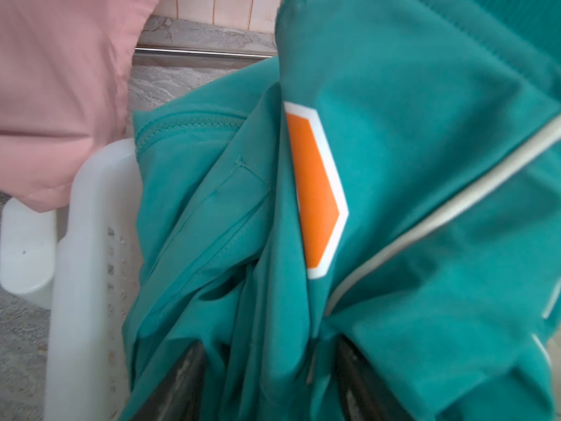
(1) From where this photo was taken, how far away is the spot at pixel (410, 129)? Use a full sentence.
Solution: The camera sees the spot at pixel (410, 129) at a depth of 6.8 centimetres.
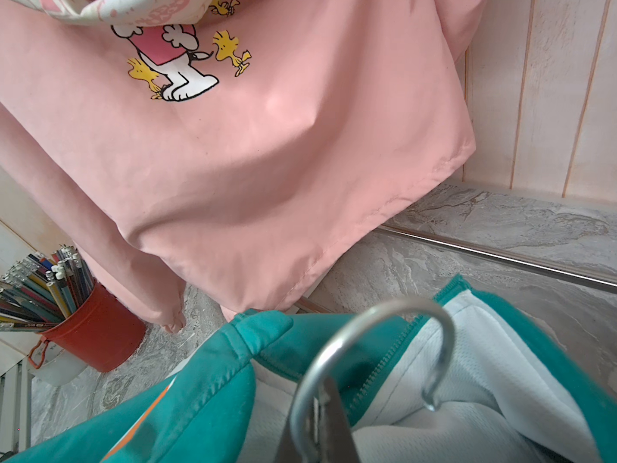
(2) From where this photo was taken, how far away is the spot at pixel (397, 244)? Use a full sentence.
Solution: The camera sees the spot at pixel (397, 244) at a depth of 43.7 centimetres.
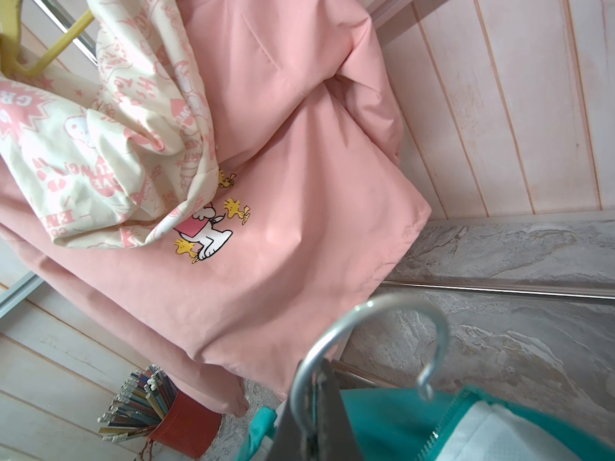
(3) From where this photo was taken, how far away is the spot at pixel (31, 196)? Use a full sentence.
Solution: The camera sees the spot at pixel (31, 196) at a depth of 22.1 centimetres.
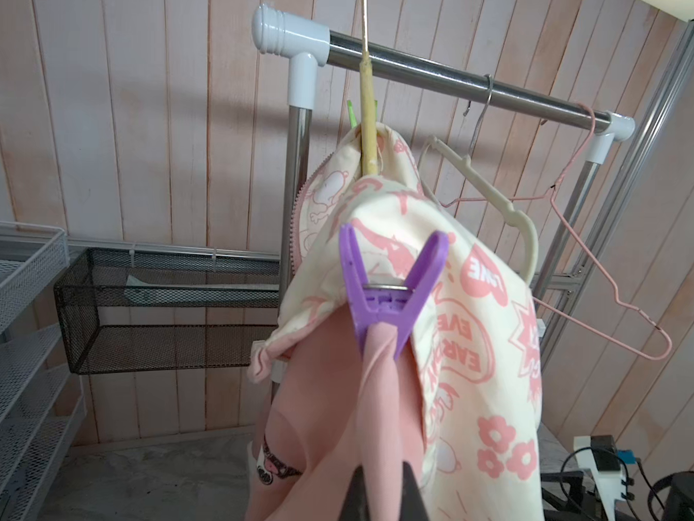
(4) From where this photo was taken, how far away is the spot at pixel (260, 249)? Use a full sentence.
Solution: The camera sees the spot at pixel (260, 249) at a depth of 66.8 centimetres.
